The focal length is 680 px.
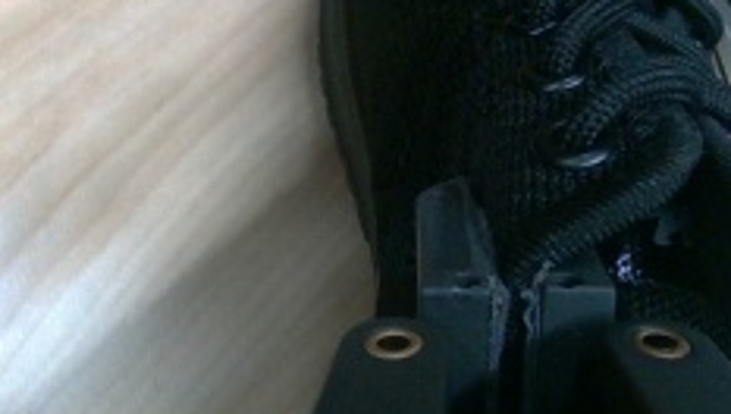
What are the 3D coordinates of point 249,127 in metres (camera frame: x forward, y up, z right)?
(0.203, 0.023, -0.033)

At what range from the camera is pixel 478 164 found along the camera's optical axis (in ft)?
0.34

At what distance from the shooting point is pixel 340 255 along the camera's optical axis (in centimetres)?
19.6

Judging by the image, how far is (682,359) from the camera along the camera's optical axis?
0.07 m

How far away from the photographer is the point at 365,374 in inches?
2.74

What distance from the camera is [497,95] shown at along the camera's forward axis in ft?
0.36

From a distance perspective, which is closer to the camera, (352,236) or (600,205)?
(600,205)

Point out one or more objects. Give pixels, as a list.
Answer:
- laces [603, 98]

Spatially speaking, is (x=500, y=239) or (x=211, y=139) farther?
(x=211, y=139)

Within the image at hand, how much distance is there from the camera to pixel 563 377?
81 mm

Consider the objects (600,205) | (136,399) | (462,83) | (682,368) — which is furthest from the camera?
(136,399)

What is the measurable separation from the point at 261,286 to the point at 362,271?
1.11 inches

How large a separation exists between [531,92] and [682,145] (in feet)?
0.08

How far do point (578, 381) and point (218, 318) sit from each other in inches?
4.99

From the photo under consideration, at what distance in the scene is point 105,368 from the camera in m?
0.18

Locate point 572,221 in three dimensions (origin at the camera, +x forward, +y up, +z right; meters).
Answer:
(0.088, -0.002, 0.027)

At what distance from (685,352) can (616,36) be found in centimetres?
5.6

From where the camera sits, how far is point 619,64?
0.328 feet
